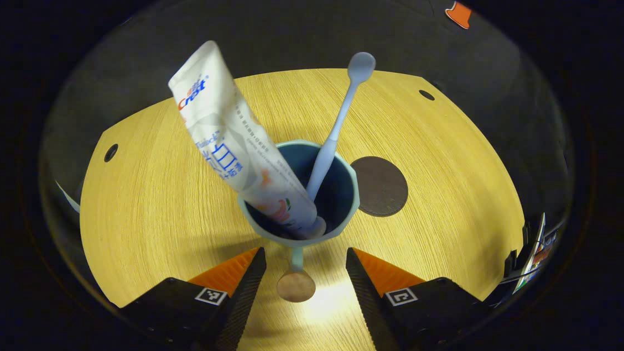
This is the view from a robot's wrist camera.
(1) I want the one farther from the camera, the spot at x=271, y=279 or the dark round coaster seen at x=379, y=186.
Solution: The dark round coaster seen at x=379, y=186.
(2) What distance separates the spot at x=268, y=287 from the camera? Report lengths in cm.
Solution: Roughly 16.5 cm.
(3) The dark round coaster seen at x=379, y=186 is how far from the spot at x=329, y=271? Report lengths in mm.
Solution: Roughly 145 mm.
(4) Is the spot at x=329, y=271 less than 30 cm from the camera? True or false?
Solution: True.
